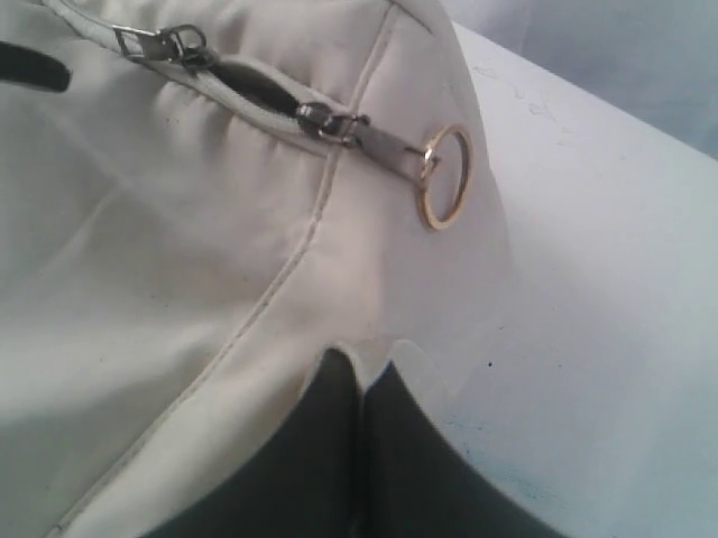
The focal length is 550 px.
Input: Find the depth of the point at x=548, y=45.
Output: roughly 47.1 centimetres
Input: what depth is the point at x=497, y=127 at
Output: roughly 38.6 centimetres
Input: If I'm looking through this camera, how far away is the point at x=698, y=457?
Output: roughly 29.3 centimetres
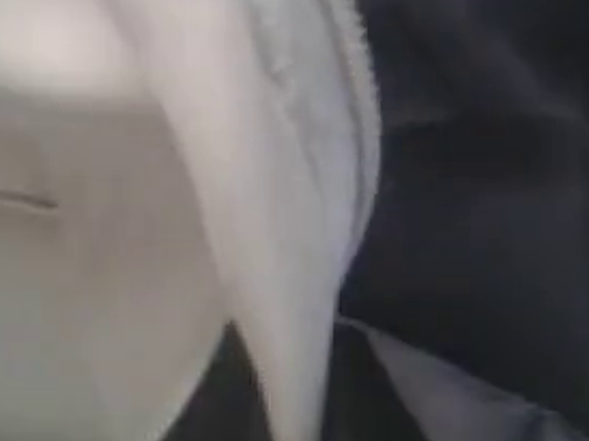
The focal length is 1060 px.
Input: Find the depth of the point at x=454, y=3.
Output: roughly 23.5 centimetres
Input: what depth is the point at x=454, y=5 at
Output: roughly 23.5 centimetres
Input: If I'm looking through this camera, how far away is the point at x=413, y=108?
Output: roughly 24.3 centimetres
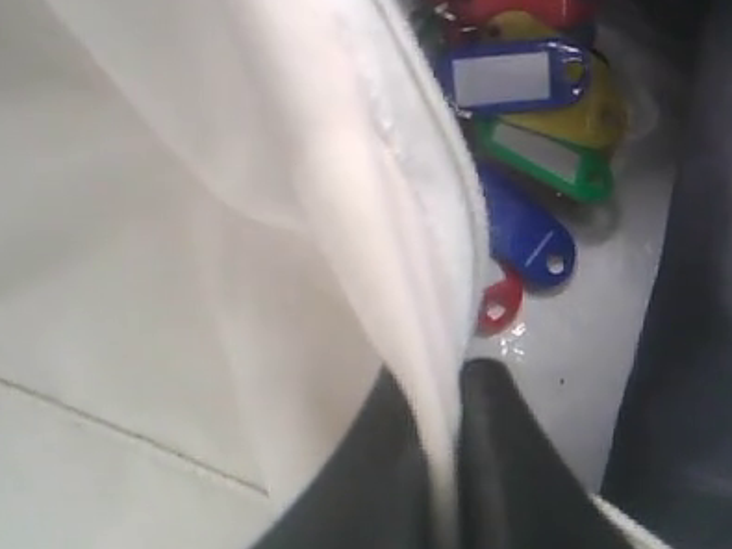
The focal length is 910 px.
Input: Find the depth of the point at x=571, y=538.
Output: roughly 7.9 centimetres
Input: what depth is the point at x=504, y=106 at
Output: roughly 20.8 centimetres
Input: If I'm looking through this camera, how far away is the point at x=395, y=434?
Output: roughly 9.3 centimetres
